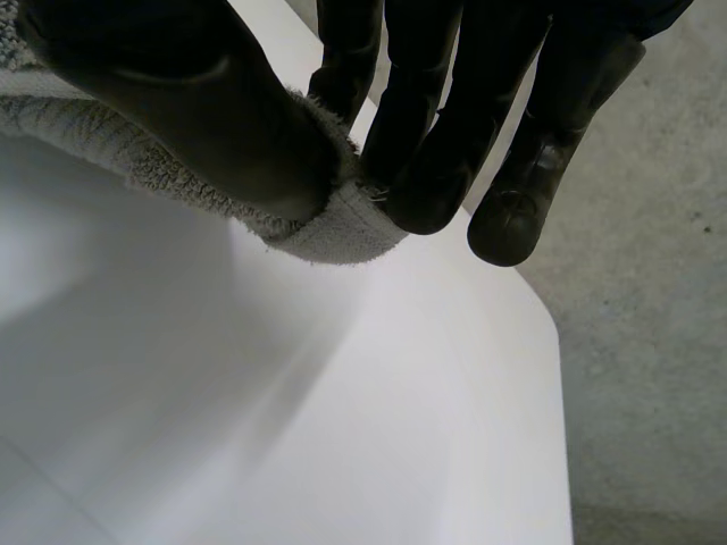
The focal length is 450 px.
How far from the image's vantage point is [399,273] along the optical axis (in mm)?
375

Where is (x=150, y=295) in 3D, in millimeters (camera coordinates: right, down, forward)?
(-95, 12, 204)

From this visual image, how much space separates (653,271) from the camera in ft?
1.876

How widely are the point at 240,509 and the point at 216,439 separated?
1.15 inches

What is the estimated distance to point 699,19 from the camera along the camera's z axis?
1.488ft

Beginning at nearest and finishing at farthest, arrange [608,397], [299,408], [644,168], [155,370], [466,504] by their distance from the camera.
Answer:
[155,370], [299,408], [466,504], [644,168], [608,397]

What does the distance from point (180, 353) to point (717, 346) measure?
67.7 cm

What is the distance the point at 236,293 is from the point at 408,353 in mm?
138

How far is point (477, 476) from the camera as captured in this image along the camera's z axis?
0.306m

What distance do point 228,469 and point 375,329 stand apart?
14.6 centimetres

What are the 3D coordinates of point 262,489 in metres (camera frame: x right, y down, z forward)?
(-0.042, 0.095, 0.192)

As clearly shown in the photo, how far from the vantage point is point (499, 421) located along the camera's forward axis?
1.196 ft

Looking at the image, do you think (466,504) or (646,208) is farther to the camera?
(646,208)

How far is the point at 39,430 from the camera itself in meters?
0.149

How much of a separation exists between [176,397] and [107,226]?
8.7 centimetres

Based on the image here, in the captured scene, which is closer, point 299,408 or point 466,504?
point 299,408

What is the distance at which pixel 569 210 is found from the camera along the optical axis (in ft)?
1.884

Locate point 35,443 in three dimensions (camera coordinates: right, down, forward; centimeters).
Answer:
(-10.7, 5.8, 14.7)

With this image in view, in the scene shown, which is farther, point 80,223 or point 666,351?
point 666,351

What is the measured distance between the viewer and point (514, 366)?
0.444 meters

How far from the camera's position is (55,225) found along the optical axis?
0.620 feet

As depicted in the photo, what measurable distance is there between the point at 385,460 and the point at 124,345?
151 mm

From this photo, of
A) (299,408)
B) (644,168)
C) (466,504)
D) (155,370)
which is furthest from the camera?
(644,168)
